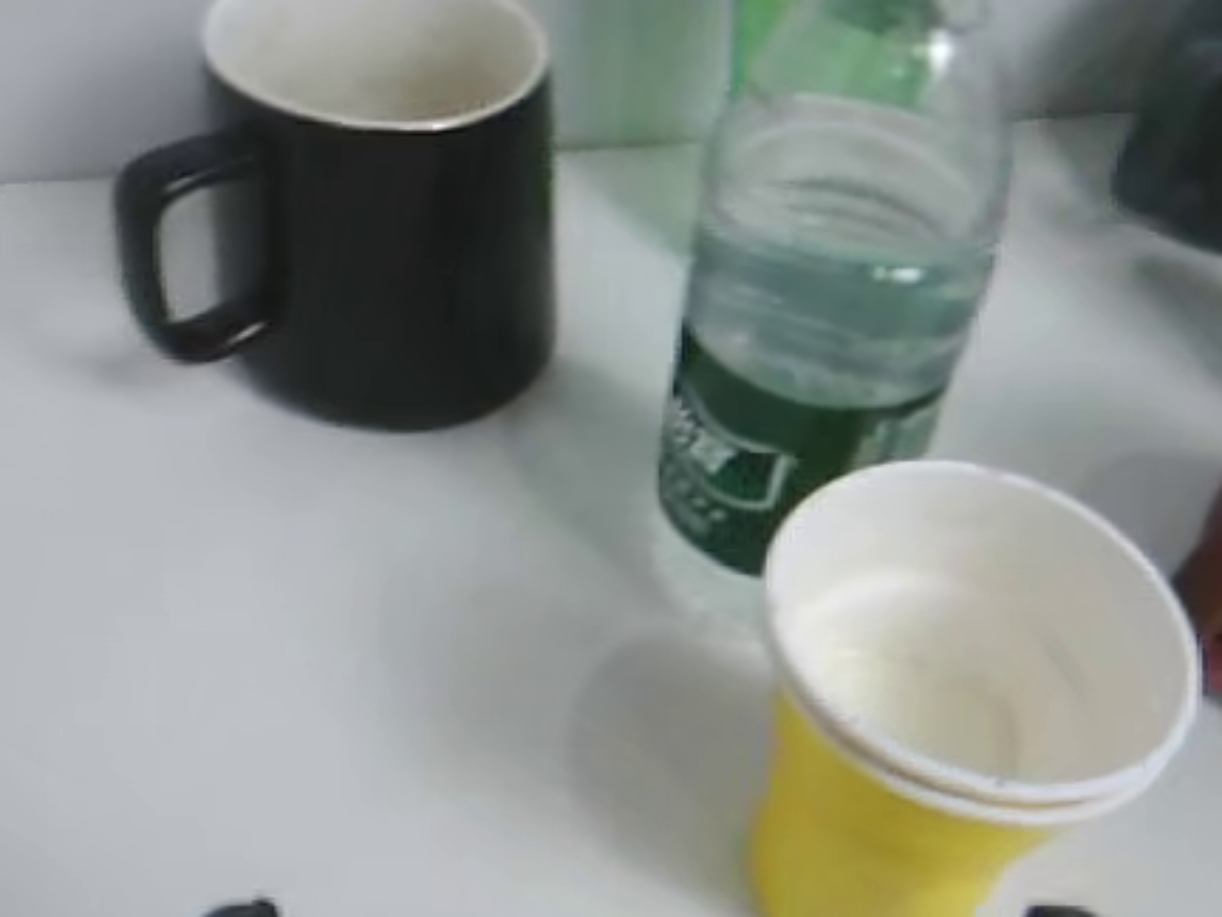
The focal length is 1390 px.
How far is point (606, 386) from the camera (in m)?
0.387
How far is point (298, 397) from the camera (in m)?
0.362
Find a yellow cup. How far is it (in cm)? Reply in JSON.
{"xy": [951, 708], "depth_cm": 26.0}
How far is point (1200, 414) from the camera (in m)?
0.406
